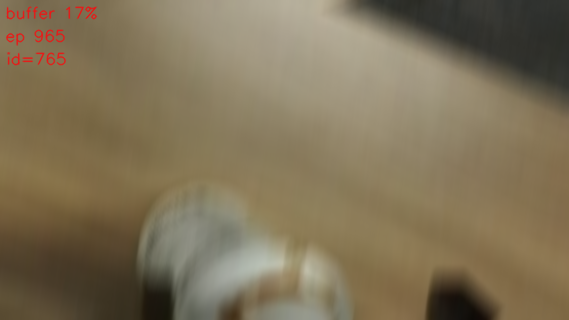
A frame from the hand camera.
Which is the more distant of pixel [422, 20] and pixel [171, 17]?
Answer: pixel [422, 20]
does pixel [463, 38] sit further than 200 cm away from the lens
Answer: no
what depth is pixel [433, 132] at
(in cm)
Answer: 26.5
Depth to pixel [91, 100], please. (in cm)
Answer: 22.8
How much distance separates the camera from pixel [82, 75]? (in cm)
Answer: 22.6
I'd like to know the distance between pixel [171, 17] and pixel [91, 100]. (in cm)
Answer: 3.5
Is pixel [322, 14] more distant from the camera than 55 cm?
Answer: no
